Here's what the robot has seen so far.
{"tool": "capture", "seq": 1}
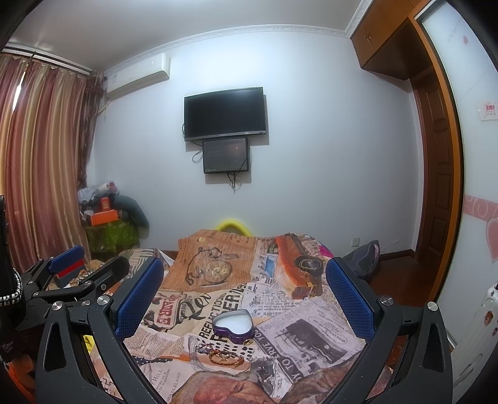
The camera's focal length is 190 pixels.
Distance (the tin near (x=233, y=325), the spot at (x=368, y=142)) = 1.81 m
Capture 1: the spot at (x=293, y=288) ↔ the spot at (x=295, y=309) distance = 0.25 m
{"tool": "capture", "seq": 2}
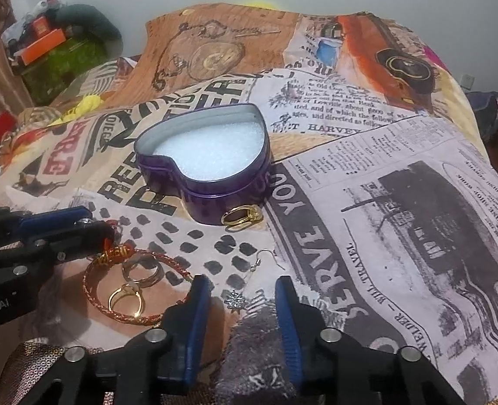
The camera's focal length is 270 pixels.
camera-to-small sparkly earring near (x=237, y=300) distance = 0.13 m
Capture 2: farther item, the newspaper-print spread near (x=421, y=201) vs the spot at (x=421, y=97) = the spot at (x=421, y=97)
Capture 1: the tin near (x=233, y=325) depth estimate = 0.40 m
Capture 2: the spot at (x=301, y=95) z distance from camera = 0.27 m
